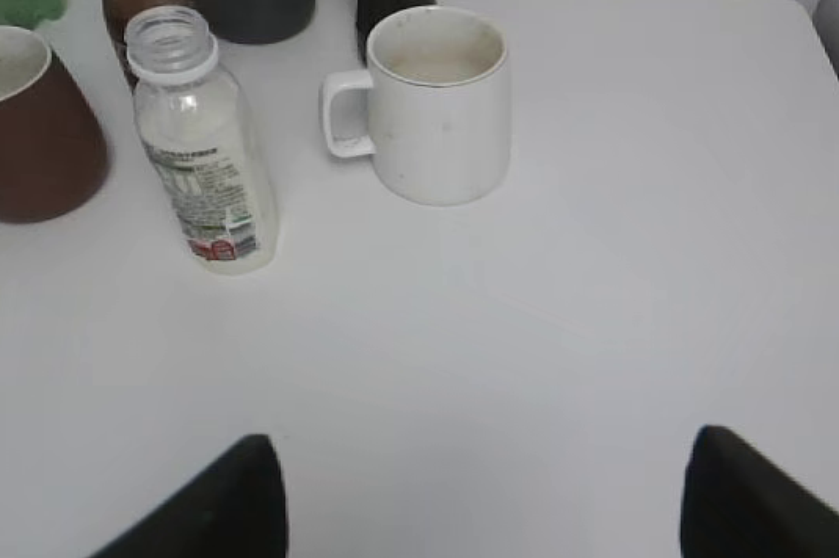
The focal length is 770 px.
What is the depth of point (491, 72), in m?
0.428
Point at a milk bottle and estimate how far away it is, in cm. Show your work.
Location: (201, 140)
Endpoints: (147, 155), (248, 125)
Span in pixels = √((248 - 147)² + (155 - 125)²) = 105 px
Actual span ≈ 4.9 cm
Depth = focal length × actual span / span in pixels = 770 × 4.9 / 105 = 35.9 cm
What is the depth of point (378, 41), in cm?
44.8
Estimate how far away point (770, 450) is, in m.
0.385
